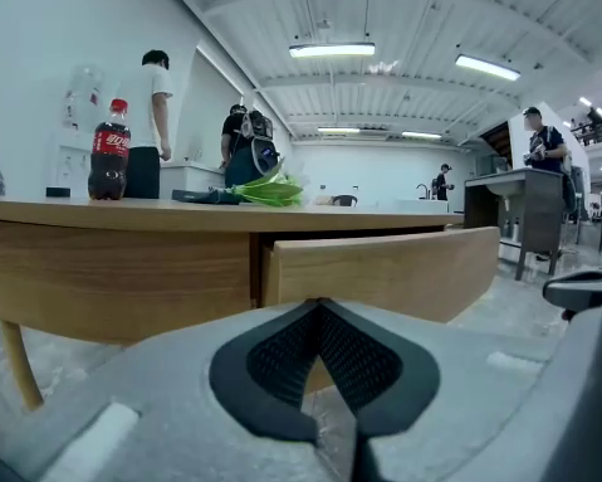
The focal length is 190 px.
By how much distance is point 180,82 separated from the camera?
155.4 cm

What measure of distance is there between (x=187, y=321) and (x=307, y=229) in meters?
0.14

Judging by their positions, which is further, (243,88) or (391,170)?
(391,170)

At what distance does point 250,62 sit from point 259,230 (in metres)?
3.88

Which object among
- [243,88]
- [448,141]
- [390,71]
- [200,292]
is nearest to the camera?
[200,292]

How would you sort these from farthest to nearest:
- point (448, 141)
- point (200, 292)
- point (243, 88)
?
point (448, 141), point (243, 88), point (200, 292)

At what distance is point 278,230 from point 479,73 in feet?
14.36

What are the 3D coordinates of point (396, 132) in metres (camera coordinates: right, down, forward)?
(2.674, -2.986, 4.353)

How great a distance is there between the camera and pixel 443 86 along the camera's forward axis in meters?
2.19

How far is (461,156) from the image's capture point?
4.26 m

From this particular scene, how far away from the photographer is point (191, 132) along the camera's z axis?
2.08 metres

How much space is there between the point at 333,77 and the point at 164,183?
3.26m

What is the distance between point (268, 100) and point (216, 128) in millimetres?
1708

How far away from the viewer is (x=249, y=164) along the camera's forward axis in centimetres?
182.6

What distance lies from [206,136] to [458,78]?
14.684 ft

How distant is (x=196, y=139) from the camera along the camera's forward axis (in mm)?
2190

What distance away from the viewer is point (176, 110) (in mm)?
1665

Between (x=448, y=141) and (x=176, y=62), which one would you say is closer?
(x=176, y=62)

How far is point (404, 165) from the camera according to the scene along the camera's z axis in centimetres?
473.3

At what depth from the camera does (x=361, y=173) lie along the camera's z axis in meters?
5.04

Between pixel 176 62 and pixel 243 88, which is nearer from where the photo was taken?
pixel 176 62

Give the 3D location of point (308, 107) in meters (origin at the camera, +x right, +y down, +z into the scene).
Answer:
(0.132, -3.354, 4.069)

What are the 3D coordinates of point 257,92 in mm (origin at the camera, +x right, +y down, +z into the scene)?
(-1013, -3073, 3238)
